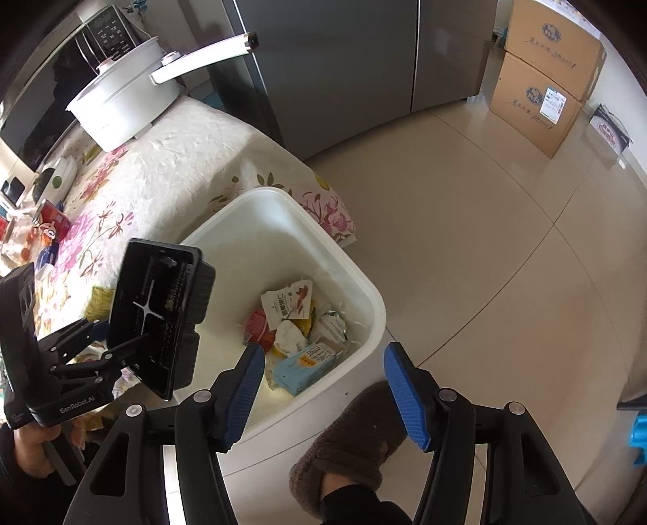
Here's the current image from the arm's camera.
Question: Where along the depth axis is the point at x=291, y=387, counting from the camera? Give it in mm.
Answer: 350 millimetres

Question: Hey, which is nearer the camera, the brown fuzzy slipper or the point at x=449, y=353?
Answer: the brown fuzzy slipper

